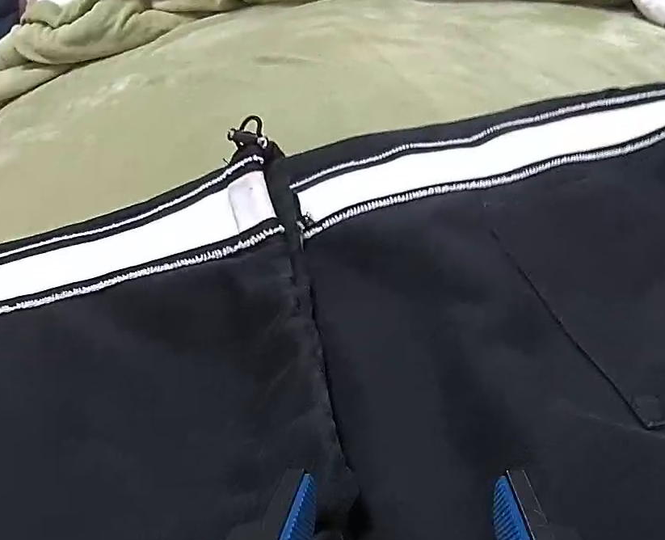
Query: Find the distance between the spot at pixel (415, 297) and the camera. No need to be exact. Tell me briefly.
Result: Close to 22 cm.
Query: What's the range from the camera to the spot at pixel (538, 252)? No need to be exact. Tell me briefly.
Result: It's roughly 23 cm from the lens.
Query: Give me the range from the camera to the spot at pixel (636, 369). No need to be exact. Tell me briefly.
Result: Estimated at 17 cm.
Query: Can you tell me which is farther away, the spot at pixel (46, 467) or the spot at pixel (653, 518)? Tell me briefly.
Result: That's the spot at pixel (46, 467).
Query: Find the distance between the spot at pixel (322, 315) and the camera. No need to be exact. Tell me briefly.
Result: That's 23 cm.
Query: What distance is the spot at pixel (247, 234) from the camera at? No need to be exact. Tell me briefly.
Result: Its depth is about 25 cm.
